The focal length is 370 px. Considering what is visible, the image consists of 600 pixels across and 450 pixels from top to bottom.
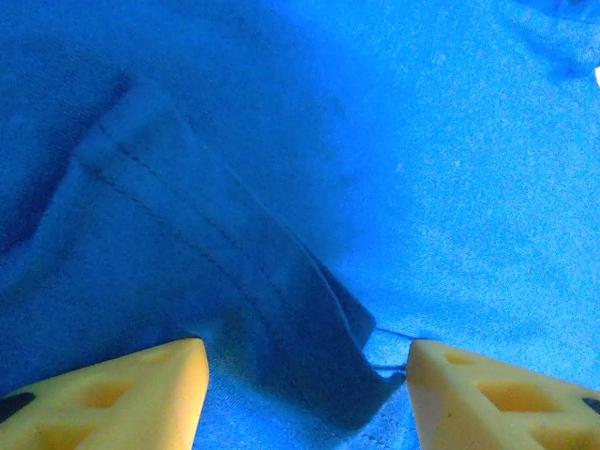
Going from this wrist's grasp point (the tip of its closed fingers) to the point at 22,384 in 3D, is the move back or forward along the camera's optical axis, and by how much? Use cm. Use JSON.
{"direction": "back", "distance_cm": 1.8}

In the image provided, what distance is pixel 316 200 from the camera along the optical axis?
0.111m

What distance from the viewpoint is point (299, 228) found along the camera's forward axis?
10.9 cm

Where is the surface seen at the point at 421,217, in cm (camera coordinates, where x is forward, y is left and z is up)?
(13.6, -4.5, 0.2)

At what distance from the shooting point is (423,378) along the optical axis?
8.2cm

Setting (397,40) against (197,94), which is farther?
(397,40)

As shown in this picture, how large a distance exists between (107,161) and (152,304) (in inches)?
1.36

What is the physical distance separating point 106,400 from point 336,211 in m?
0.077

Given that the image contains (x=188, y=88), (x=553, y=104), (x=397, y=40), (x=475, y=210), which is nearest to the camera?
(x=188, y=88)

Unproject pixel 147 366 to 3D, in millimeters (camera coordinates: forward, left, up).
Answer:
(75, 31, -29)

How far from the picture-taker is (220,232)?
3.72 inches

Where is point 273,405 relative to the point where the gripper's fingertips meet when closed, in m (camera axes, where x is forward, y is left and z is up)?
(0.012, 0.009, -0.018)

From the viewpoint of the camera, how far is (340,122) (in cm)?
11.3

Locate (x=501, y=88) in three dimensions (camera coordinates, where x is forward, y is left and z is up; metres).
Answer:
(0.156, -0.087, 0.059)

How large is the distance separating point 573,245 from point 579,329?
0.054 m

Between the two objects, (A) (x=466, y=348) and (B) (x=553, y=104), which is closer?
(A) (x=466, y=348)

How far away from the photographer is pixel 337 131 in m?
0.113

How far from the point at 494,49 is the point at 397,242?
0.094 m

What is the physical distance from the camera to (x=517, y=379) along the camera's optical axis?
0.070 m

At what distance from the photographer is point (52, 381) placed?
0.224 feet

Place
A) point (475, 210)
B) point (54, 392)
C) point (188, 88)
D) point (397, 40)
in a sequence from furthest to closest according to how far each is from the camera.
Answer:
point (475, 210) → point (397, 40) → point (188, 88) → point (54, 392)

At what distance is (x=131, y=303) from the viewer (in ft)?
0.279

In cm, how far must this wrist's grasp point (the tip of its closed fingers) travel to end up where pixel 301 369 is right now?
1.4

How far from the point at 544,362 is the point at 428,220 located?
128 mm

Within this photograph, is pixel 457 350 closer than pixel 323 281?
Yes

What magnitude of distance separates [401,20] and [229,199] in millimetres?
86

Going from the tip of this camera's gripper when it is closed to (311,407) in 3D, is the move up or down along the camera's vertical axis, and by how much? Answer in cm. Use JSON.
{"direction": "down", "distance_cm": 2.0}
